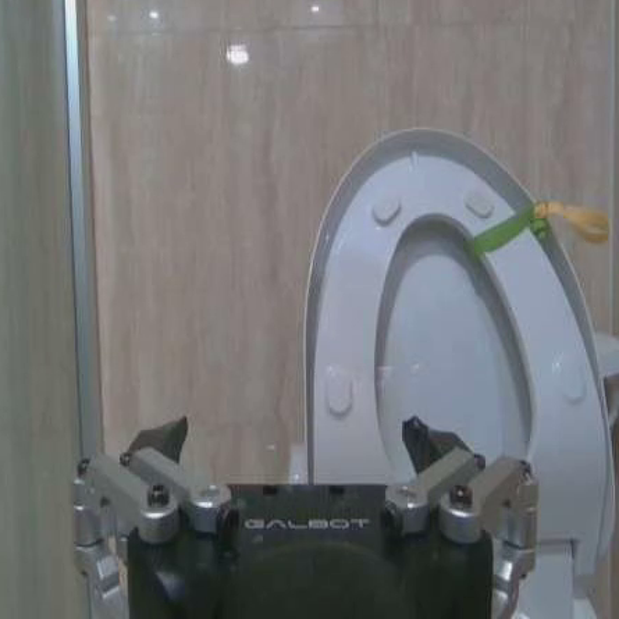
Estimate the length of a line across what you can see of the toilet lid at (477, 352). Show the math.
Actual span: about 37.7 cm
Endpoints: (305, 355), (593, 350)
Apparent span = sqrt((593 - 305)^2 + (355 - 350)^2) = 288 px
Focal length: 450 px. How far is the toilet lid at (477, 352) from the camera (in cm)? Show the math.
Distance from the camera = focal length * actual span / apparent span = 450 * 37.7 / 288 = 58.9 cm
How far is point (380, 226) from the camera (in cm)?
65.0
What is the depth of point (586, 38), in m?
0.928
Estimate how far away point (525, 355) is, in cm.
59.5
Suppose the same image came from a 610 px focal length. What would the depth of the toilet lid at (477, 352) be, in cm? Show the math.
Distance from the camera = focal length * actual span / apparent span = 610 * 37.7 / 288 = 79.9 cm
